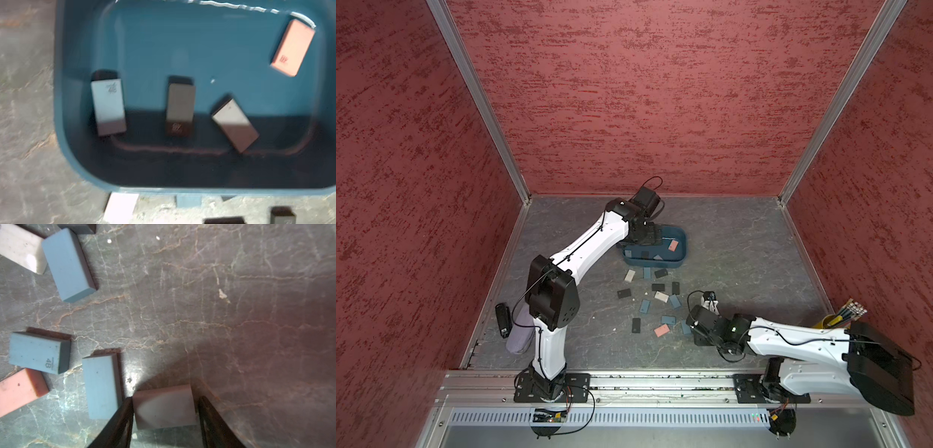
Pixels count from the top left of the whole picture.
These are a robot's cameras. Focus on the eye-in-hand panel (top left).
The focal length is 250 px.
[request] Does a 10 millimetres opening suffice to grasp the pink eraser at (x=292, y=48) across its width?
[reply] No
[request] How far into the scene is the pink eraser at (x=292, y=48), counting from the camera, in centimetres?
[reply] Roughly 24.2 centimetres
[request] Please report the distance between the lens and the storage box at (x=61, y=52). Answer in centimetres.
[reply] Roughly 16.6 centimetres
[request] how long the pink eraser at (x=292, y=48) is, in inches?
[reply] Roughly 1.9 inches
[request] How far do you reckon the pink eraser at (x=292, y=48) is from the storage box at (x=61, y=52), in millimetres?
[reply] Roughly 199 millimetres
